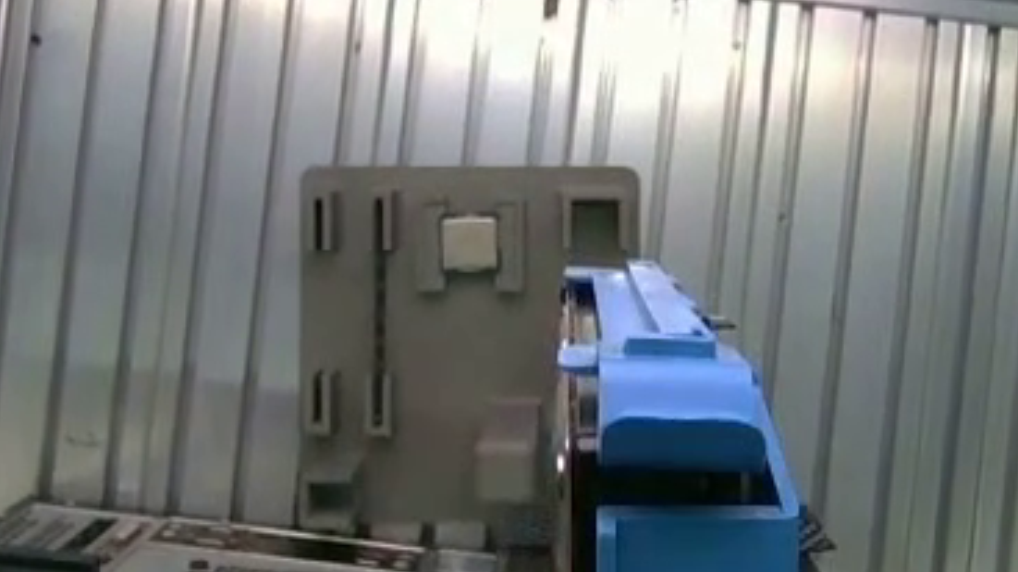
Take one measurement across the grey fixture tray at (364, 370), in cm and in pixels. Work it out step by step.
Real size ≈ 23.0 cm
Opposite edges: (470, 167), (470, 540)
Apparent size = 540 - 167 = 373 px
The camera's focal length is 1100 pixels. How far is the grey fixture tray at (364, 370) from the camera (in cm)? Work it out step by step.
Depth = focal length × real size / apparent size = 1100 × 23.0 / 373 = 67.8 cm
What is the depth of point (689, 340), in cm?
13.4
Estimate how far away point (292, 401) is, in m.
0.68
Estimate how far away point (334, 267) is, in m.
0.68
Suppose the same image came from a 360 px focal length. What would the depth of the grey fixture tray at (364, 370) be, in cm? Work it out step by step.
Depth = focal length × real size / apparent size = 360 × 23.0 / 373 = 22.2 cm
